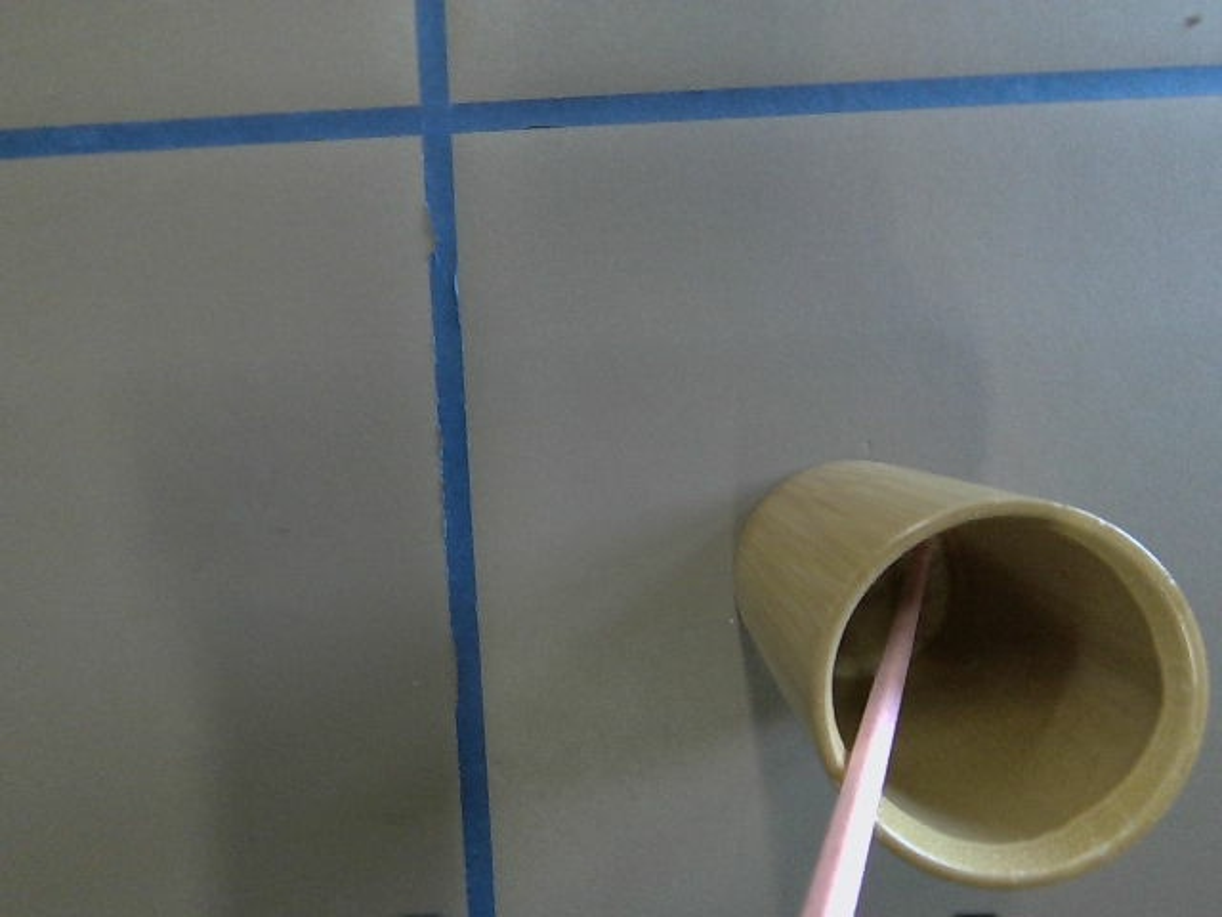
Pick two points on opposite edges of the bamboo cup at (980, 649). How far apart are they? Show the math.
Physical span ~ 7.8 cm
Edge pixels: (817, 746), (1146, 551)
Span in pixels = sqrt((1146 - 817)**2 + (746 - 551)**2) = 382 px
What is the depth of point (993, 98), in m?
0.301
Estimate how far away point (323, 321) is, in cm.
30.3
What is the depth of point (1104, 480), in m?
0.309
